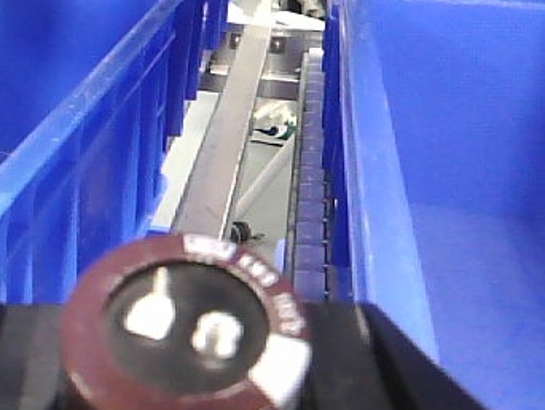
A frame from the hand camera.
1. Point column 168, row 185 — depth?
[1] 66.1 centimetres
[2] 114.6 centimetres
[1]
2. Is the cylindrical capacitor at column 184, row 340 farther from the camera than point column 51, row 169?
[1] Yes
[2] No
[2]
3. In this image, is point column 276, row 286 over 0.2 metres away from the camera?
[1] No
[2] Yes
[1]
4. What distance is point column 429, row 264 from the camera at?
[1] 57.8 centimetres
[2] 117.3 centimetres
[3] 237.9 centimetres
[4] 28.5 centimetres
[1]
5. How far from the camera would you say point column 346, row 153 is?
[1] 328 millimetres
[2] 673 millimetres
[1]
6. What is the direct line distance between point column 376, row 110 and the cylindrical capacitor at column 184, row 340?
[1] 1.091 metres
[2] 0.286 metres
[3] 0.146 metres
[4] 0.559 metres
[2]
